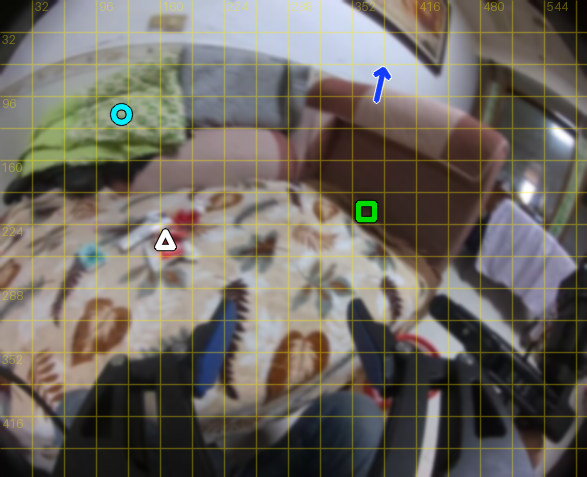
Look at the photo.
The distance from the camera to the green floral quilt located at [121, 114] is 49.6 centimeters.
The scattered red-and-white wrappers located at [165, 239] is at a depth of 43.3 centimeters.
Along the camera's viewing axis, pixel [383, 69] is 115.7 centimeters out.
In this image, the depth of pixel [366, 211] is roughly 80.8 centimeters.
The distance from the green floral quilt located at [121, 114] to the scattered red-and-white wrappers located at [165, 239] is 52.2 centimeters.
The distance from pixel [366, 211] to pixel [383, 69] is 123.6 centimeters.
